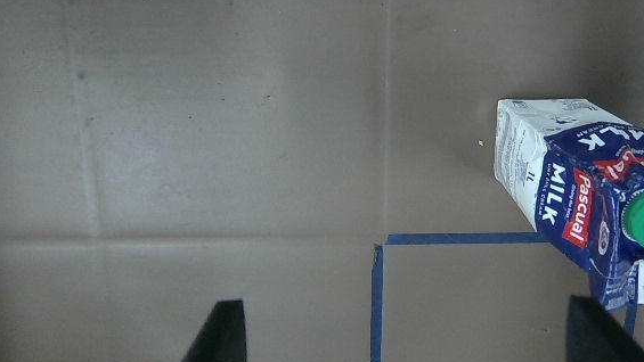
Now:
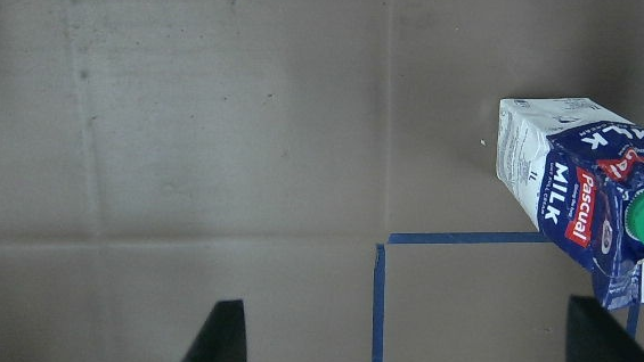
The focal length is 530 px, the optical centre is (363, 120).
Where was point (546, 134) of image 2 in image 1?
[543, 135]
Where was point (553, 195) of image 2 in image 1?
[550, 196]
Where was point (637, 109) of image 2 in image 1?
[635, 111]
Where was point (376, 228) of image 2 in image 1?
[375, 228]
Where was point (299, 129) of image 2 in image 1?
[297, 130]
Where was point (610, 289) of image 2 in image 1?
[607, 290]
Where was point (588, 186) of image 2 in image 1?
[585, 187]
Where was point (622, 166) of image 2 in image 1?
[619, 167]
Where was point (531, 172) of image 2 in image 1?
[529, 173]
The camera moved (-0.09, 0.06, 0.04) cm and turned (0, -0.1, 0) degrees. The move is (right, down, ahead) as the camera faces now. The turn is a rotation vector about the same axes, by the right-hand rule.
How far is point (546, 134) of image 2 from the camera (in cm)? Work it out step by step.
Same point in image 1: (543, 135)
Lens distortion: small
With the camera's turn undone = (543, 135) rotated by (0, 0.1, 0) degrees = (544, 135)
Disparity in x = 544 - 546 = -2 px, too small to triangulate
Depth ≈ 33.9 cm
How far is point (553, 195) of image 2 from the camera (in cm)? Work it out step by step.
Same point in image 1: (550, 196)
Lens distortion: small
With the camera's turn undone = (550, 196) rotated by (0, 0.1, 0) degrees = (551, 196)
Disparity in x = 551 - 553 = -2 px, too small to triangulate
Depth ≈ 33.2 cm
